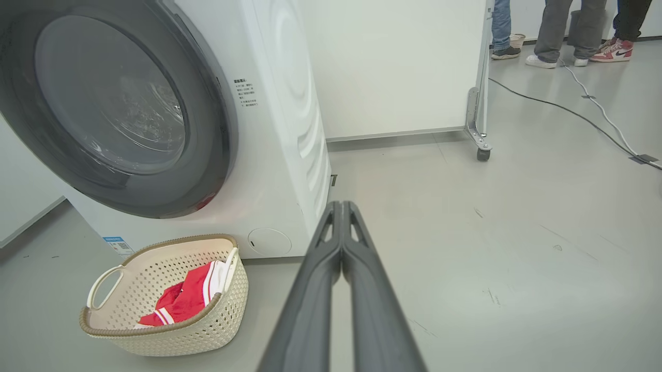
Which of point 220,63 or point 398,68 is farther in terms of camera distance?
point 398,68

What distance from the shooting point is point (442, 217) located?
69.0 cm

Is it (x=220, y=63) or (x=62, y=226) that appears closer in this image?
(x=220, y=63)

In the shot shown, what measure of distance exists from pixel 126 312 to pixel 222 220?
285mm

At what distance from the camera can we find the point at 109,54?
401 mm

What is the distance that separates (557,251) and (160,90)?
850 millimetres

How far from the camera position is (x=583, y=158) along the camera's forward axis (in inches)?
29.10

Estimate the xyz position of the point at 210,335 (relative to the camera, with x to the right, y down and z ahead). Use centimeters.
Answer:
(-22.8, 24.7, 47.8)

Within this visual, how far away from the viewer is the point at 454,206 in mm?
718

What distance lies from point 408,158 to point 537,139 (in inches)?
17.89

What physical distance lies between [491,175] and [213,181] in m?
0.79

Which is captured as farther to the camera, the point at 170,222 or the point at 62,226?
the point at 62,226

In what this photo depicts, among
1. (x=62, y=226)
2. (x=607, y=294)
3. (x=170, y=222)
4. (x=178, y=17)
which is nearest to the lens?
(x=178, y=17)

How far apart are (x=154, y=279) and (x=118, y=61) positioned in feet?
1.57

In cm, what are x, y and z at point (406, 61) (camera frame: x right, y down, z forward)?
(26.4, -49.6, 86.1)

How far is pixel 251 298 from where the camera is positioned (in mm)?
604

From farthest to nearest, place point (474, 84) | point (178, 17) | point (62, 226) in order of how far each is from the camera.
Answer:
point (62, 226) → point (474, 84) → point (178, 17)

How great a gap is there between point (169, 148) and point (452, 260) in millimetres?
659

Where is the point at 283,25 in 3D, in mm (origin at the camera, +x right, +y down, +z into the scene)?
(-96, -376, 521)

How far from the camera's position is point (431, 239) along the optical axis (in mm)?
638

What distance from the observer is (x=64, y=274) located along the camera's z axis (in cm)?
79.6

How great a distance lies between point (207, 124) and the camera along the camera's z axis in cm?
41.5

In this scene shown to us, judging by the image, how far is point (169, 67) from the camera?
1.228ft
